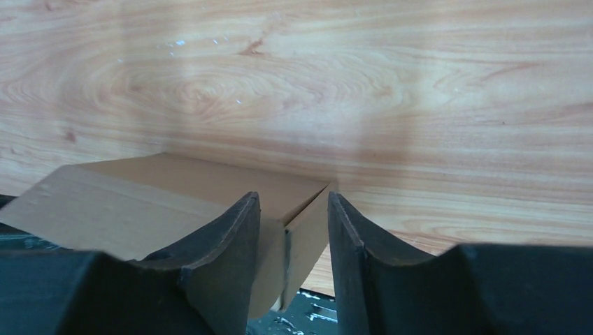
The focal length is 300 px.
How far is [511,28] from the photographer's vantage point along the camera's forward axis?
0.174m

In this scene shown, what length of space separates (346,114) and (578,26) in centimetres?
13.6

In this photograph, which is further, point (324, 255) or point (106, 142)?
point (106, 142)

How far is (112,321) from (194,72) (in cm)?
25.9

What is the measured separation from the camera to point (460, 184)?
200 millimetres

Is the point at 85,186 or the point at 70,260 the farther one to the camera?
the point at 85,186

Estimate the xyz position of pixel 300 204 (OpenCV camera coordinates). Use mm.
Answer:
(4, 23, 180)

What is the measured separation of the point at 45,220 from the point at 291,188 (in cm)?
15.2

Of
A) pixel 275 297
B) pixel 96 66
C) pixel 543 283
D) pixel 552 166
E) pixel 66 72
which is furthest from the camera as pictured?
pixel 66 72

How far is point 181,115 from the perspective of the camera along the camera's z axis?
280mm

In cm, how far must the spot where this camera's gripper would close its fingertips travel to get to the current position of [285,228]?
1.6

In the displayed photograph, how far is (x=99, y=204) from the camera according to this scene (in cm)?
17.9

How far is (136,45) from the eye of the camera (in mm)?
285

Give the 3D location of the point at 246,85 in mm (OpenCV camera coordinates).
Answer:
(-39, -67, 248)

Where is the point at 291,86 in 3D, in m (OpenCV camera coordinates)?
(-0.002, -0.062, 0.233)

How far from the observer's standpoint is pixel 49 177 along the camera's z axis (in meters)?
0.205

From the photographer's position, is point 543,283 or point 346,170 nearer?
point 543,283

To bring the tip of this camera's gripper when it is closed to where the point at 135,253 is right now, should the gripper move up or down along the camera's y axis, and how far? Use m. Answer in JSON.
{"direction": "down", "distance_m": 0.026}

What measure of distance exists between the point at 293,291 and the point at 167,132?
0.656 feet

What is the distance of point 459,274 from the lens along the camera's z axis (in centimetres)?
3.6

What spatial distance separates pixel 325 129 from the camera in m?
0.229

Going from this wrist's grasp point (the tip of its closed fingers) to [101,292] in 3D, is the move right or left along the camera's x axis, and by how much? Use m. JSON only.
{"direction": "left", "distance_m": 0.017}

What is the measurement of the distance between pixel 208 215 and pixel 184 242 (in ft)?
0.248

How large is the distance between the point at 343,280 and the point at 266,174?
154 mm

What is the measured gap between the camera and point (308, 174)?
24.2 centimetres

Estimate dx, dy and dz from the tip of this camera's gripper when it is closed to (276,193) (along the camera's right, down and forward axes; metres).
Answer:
(-0.005, 0.000, 0.048)

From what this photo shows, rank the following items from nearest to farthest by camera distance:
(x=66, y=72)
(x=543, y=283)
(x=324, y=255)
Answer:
1. (x=543, y=283)
2. (x=324, y=255)
3. (x=66, y=72)
